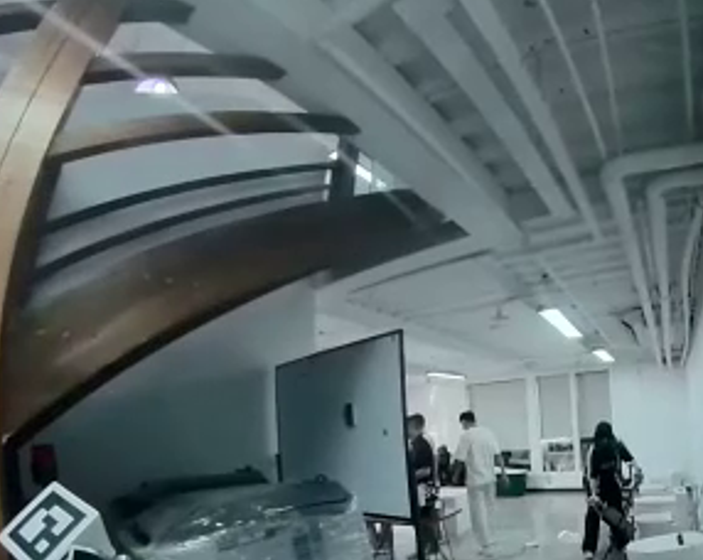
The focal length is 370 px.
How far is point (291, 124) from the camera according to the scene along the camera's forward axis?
134.0 centimetres

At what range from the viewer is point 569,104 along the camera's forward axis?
1.486m

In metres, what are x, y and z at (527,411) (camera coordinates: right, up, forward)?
(2.202, -1.648, 4.270)

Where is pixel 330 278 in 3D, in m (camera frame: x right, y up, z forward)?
(-0.157, 0.010, 3.066)

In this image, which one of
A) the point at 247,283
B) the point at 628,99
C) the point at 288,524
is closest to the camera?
the point at 288,524

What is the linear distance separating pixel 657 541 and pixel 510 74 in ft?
10.492

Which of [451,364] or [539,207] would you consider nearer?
[539,207]

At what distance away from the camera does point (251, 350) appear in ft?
8.667

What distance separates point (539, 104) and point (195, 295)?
1.172 metres

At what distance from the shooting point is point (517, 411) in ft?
14.271

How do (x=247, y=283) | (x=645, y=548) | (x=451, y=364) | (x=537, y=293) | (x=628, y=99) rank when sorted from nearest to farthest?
(x=247, y=283), (x=628, y=99), (x=645, y=548), (x=537, y=293), (x=451, y=364)

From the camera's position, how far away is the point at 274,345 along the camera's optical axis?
2.774 m

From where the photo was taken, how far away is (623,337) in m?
3.401

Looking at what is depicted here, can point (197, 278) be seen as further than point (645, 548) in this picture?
No

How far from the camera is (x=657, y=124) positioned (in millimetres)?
1389

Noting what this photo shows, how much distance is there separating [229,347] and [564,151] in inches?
84.91

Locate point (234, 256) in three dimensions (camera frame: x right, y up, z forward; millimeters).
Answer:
(-318, 70, 1133)

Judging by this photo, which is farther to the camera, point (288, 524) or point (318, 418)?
point (318, 418)

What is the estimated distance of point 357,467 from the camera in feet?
5.957

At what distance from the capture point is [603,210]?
1.763 m

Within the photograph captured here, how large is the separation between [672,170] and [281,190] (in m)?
2.674

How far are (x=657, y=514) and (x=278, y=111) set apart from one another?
168.51 inches

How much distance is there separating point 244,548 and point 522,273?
10.021 ft
